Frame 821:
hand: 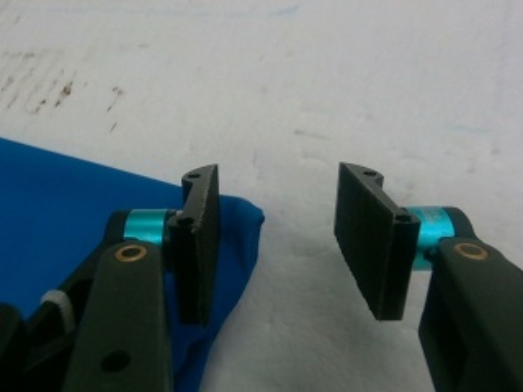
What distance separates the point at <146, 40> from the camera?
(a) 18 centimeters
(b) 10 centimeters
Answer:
a
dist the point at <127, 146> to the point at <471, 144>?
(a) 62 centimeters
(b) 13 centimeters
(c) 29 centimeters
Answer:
b
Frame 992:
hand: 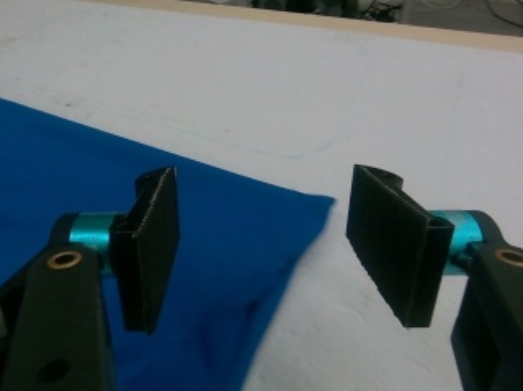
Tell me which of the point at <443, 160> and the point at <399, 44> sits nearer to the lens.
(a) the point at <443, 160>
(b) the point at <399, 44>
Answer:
a
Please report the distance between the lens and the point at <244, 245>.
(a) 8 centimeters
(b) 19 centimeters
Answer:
b
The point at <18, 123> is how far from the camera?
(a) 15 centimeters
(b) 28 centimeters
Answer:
b
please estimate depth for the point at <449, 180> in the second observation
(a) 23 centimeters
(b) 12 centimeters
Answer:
a
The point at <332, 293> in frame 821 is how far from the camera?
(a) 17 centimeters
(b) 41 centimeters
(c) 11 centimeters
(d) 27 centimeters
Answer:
c
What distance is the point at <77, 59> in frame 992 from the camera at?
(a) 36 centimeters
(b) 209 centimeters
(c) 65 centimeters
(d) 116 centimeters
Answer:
a
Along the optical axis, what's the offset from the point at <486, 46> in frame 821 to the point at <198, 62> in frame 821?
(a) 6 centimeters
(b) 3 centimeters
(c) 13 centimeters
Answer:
b
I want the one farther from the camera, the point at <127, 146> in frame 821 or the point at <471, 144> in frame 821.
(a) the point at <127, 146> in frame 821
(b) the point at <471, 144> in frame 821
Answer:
a
